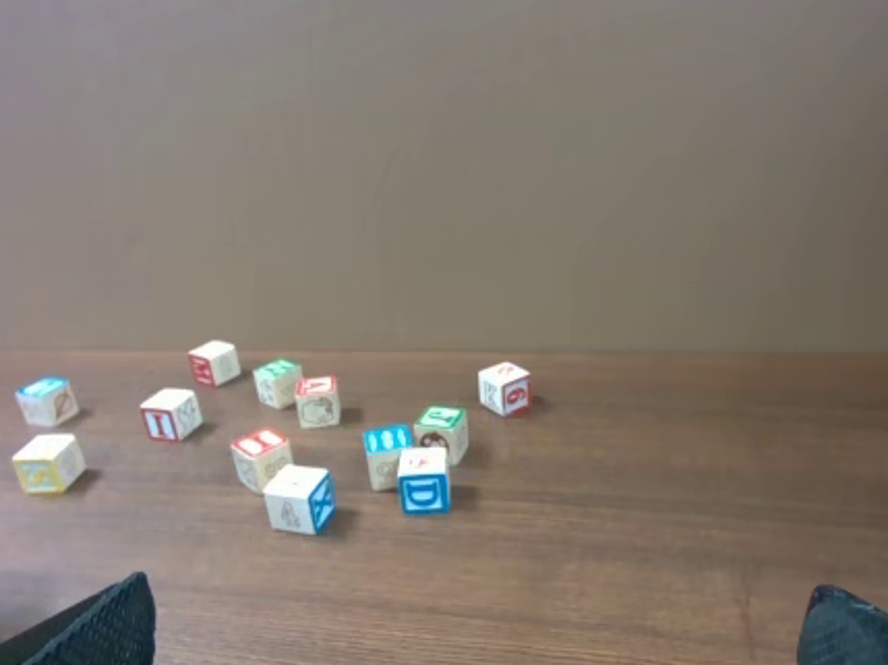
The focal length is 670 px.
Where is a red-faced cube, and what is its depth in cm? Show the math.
Pixel: (506, 380)
Opposite edges: (505, 363), (505, 415)
Span in the image = 415 - 363 = 52 px
Actual span: about 4.0 cm
Distance = focal length * actual span / span in the image = 670 * 4.0 / 52 = 51.5 cm
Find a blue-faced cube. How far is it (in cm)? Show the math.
Pixel: (299, 489)
Opposite edges: (265, 499), (334, 499)
Span in the image = 334 - 265 = 69 px
Actual span: about 4.0 cm
Distance = focal length * actual span / span in the image = 670 * 4.0 / 69 = 38.8 cm
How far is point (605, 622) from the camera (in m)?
0.328
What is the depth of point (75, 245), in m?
0.666
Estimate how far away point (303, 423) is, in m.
0.531
